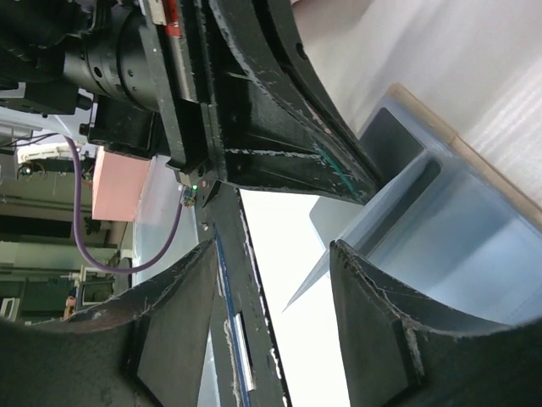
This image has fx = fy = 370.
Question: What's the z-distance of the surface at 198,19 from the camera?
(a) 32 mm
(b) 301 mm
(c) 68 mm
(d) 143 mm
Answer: d

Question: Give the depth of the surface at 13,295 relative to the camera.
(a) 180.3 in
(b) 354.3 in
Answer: a

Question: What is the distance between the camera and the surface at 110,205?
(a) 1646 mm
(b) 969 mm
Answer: b

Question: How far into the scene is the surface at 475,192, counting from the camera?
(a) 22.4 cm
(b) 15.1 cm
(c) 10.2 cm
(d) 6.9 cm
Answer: b

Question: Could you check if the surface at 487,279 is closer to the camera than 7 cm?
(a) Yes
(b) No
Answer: b

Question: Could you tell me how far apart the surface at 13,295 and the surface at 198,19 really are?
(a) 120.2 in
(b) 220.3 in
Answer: b

